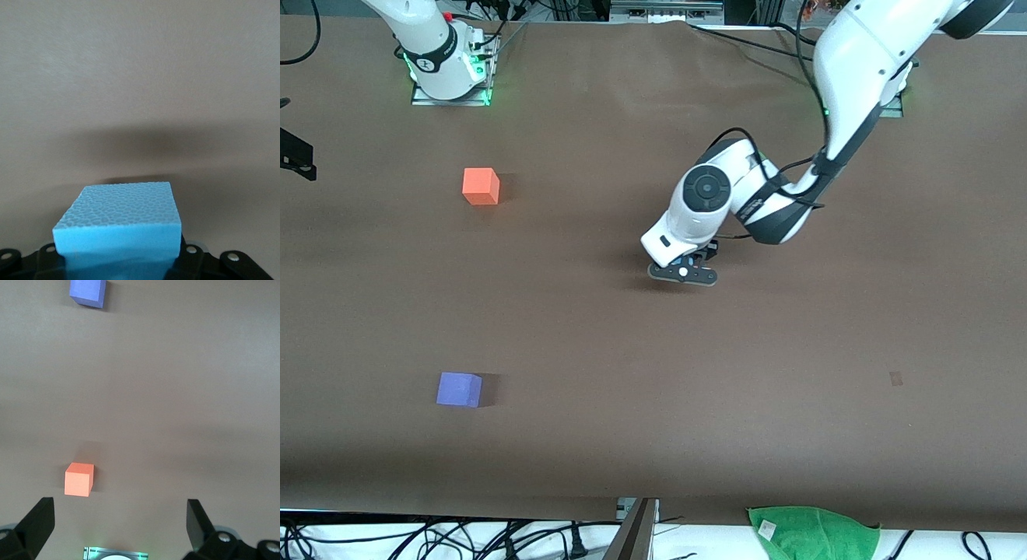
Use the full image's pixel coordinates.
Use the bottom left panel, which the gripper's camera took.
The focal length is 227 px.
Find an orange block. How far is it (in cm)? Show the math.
Location: (79, 479)
Opposite edges: (77, 495), (80, 463)
Apparent size = √((80 - 77)² + (495 - 463)²) = 32 px
True size ≈ 8.1 cm
Distance from the camera = focal length · true size / apparent size = 227 · 8.1 / 32 = 57.5 cm
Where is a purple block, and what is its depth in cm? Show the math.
Location: (87, 291)
Opposite edges: (69, 294), (104, 294)
Apparent size = 104 - 69 = 35 px
True size ≈ 7.3 cm
Distance from the camera = focal length · true size / apparent size = 227 · 7.3 / 35 = 47.3 cm
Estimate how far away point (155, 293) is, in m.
0.511
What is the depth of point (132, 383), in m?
0.560
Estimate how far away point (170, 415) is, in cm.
58.1
